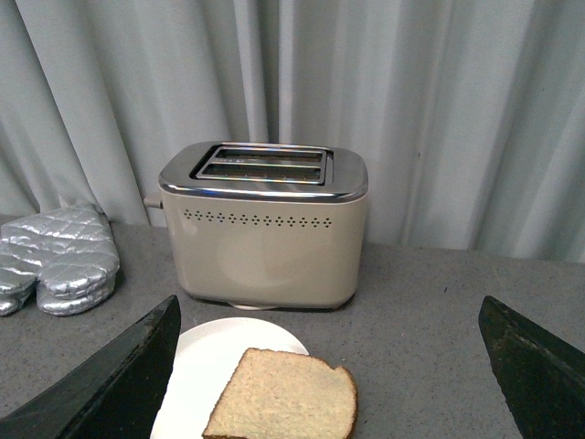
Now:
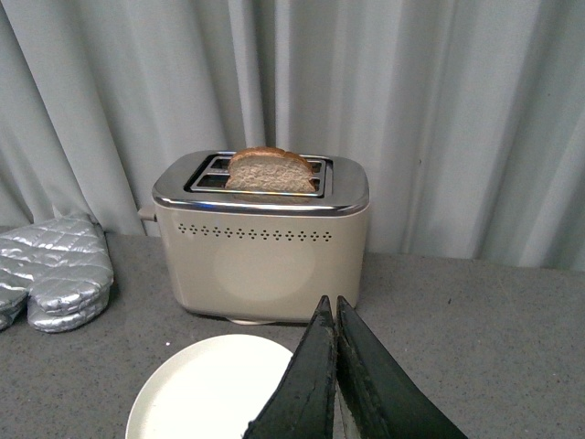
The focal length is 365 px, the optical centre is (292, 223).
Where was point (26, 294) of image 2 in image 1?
[36, 279]
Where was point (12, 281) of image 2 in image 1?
[21, 266]
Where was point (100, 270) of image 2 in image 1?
[106, 256]
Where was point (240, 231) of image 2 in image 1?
[244, 217]
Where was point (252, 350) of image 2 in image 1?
[254, 333]
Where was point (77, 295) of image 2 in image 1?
[85, 280]
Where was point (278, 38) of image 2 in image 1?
[281, 33]
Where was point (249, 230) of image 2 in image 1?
[253, 216]
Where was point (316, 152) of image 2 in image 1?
[317, 143]
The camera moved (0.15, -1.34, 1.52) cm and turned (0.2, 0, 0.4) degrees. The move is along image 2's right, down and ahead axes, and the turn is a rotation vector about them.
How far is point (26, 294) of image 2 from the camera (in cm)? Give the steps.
In image 1: (36, 279)
Lens distortion: small
With the camera's turn undone = (36, 279) rotated by (-0.2, 0, -0.4) degrees = (36, 282)
Shift in y = 282 - 294 = -12 px
Pixels from centre = 282 - 223 = 59 px
Depth = (focal length * move down - pixels from centre * move ahead) / shift = (365 * (-1.34) - 59 * 1.52) / (-12) = (-489.1 - 89.68) / (-12) = -578.78 / (-12) = 48.2 cm
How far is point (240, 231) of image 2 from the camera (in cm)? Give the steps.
In image 1: (244, 217)
Lens distortion: small
With the camera's turn undone = (244, 217) rotated by (-0.2, 0, -0.4) degrees = (244, 219)
Shift in y = 219 - 231 = -12 px
Pixels from centre = 219 - 223 = -4 px
Depth = (focal length * move down - pixels from centre * move ahead) / shift = (365 * (-1.34) - (-4) * 1.52) / (-12) = (-489.1 - (-6.08)) / (-12) = -483.02 / (-12) = 40.3 cm
